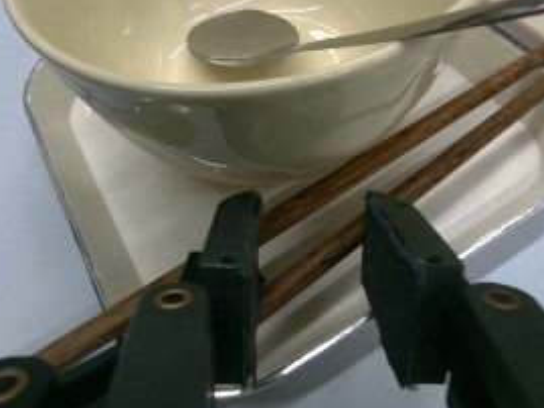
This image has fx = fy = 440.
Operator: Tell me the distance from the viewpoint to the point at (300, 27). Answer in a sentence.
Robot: Looking through the camera, the point at (300, 27) is about 16.6 cm away.
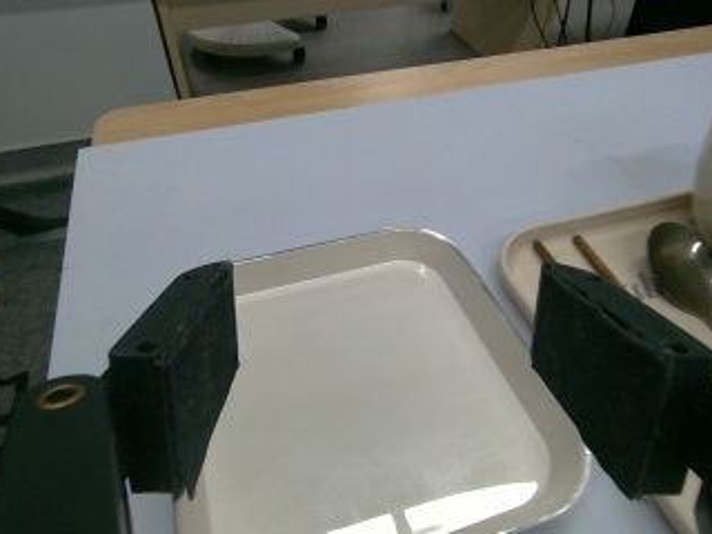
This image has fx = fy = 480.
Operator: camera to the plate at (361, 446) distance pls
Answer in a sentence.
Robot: Along the camera's viewing axis, the plate at (361, 446) is 19.5 cm out.
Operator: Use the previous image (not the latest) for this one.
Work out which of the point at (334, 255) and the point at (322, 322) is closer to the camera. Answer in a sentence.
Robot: Of the point at (322, 322) and the point at (334, 255), the one nearer the lens is the point at (334, 255).
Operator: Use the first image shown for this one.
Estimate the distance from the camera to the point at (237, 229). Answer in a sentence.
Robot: As far as I can tell, the point at (237, 229) is 8.4 cm from the camera.
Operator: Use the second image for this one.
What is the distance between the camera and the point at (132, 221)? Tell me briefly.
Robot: The depth of the point at (132, 221) is 28.9 cm.
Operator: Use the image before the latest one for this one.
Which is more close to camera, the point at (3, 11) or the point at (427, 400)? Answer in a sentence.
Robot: Comparing how far the point at (3, 11) and the point at (427, 400) are from the camera, the nearer is the point at (427, 400).
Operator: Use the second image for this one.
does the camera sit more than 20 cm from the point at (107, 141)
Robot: Yep
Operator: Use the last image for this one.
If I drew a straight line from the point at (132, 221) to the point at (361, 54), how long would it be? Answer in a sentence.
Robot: As the crow flies, the point at (132, 221) to the point at (361, 54) is 169.9 cm.
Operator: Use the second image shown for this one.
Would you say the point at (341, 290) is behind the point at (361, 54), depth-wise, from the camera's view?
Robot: Nope
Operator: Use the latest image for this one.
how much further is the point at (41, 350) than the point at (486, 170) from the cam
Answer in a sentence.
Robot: The extra depth of the point at (41, 350) over the point at (486, 170) is 60.9 cm.
